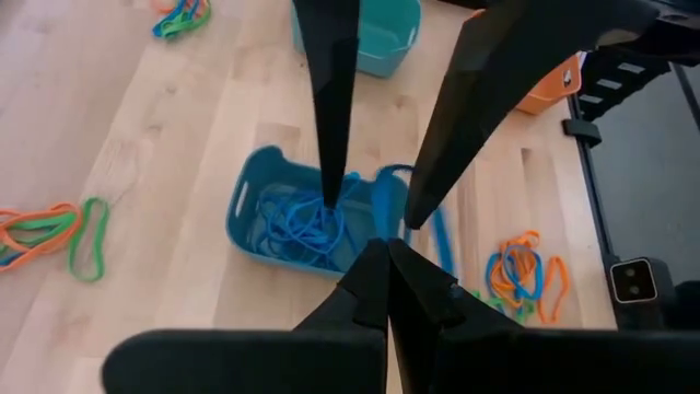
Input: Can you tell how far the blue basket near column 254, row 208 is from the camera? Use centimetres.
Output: 34.2 centimetres
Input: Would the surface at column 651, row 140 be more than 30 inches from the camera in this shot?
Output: Yes
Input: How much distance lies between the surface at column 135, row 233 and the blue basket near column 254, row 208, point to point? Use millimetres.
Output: 108 millimetres
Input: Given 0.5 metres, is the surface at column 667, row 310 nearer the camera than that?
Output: Yes
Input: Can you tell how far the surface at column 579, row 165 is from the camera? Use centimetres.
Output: 46.9 centimetres
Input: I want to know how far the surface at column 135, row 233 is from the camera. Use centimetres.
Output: 32.0 centimetres
